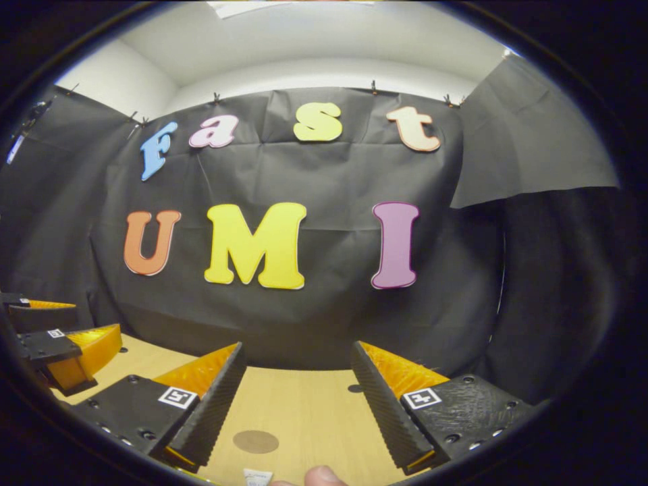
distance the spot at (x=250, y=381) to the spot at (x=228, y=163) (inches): 34.7
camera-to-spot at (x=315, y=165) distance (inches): 29.4
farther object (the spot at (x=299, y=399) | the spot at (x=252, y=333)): spot at (x=252, y=333)
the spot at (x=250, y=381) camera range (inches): 20.6
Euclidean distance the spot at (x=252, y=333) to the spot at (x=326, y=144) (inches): 32.3
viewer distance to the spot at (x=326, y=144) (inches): 30.2
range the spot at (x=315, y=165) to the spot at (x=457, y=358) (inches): 38.9
